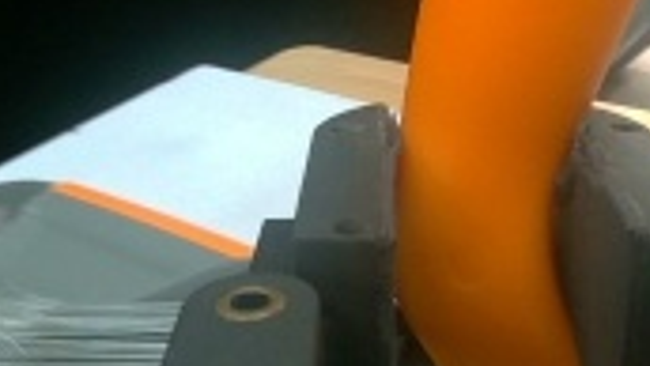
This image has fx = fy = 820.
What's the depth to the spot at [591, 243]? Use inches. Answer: It's about 3 in away.
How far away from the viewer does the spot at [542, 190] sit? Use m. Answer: Somewhere near 0.09 m.
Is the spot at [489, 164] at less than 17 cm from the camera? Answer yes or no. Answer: yes
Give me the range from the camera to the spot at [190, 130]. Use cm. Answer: I'd estimate 57 cm.
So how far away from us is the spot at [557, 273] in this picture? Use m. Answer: Approximately 0.09 m.
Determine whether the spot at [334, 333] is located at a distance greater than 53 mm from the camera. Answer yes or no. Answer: yes
